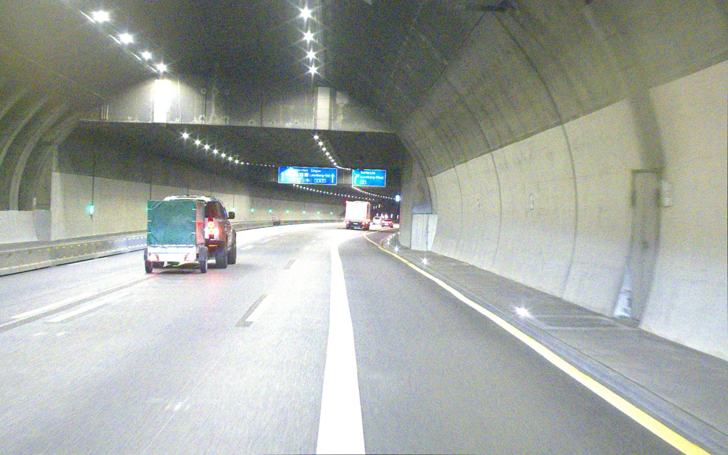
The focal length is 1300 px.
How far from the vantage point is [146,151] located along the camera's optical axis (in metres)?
77.1

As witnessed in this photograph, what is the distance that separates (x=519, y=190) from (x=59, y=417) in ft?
72.6

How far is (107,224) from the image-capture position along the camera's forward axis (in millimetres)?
65931

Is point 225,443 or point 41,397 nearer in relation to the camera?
point 225,443

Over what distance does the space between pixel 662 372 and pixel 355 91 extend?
43938 mm

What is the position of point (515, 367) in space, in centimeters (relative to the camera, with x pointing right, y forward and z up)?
(160, 1350, -150)

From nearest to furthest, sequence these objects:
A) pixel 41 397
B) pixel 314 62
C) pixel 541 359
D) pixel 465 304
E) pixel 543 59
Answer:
1. pixel 41 397
2. pixel 541 359
3. pixel 543 59
4. pixel 465 304
5. pixel 314 62

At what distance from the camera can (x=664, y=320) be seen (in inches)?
631

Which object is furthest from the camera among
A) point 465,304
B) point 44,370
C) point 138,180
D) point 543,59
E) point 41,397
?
point 138,180

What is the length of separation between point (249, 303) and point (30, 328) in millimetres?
5815

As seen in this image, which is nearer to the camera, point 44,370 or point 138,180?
point 44,370

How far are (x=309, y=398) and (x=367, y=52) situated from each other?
30.9 metres

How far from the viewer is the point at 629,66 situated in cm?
1611

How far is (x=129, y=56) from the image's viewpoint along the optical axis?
159ft

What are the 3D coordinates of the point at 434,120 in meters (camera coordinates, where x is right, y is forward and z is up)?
(2.37, 42.51, 3.35)

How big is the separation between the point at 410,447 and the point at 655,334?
8147 millimetres

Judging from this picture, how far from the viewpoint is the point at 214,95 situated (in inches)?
2198

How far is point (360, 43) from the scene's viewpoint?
40276 mm

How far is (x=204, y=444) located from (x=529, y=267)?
20.0 metres

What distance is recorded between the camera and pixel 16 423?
9.36 meters

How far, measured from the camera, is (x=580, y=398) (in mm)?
11109

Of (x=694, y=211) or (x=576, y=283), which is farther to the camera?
(x=576, y=283)

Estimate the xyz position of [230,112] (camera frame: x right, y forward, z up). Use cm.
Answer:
(-563, 5589, 470)
